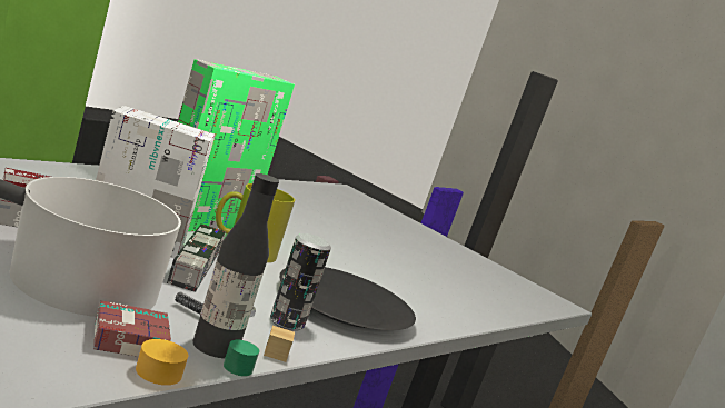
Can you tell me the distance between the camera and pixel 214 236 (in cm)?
127.3

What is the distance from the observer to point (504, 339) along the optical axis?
4.769 ft

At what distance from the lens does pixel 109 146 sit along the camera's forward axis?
1.18 metres

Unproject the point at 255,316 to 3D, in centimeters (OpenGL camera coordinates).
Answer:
(-15.5, -16.2, -111.8)

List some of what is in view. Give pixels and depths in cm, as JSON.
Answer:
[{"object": "cylinder", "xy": [161, 361], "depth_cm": 84.5}, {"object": "bottle", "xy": [237, 274], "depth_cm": 93.2}, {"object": "plate", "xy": [359, 302], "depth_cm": 130.3}, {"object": "pot", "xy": [68, 248], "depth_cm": 92.2}]

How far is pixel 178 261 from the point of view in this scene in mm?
1117

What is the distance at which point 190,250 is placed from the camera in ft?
3.85

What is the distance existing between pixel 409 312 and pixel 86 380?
60.6cm

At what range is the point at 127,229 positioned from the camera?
111.6 cm

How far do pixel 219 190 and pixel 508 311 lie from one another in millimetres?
614

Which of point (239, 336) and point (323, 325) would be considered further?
point (323, 325)

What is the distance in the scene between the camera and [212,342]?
37.52 inches

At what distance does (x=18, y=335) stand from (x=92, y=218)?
0.930ft

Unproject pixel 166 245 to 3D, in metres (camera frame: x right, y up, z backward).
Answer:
(-0.252, -0.053, -0.991)

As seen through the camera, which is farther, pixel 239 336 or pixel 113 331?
pixel 239 336

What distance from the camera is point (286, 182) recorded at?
1979 millimetres

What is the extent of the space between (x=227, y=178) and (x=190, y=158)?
0.21 metres
